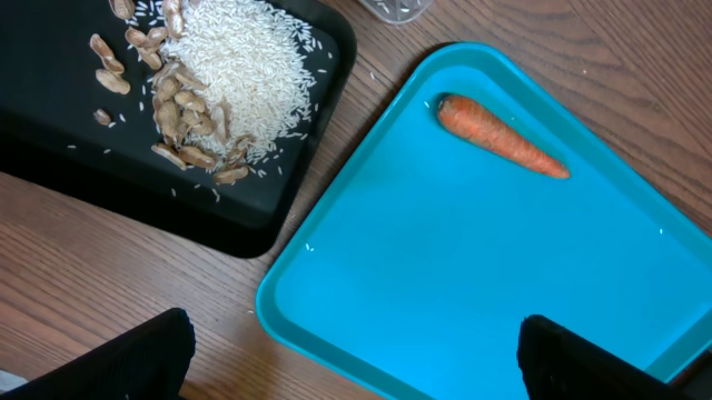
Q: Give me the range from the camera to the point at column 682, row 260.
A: ~0.351m.
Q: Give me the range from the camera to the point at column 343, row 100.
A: ~0.282m.
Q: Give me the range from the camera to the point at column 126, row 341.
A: ~0.072m.
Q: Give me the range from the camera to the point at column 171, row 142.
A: ~0.275m.
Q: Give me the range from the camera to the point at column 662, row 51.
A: ~0.288m.
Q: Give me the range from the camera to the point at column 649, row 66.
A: ~0.291m.
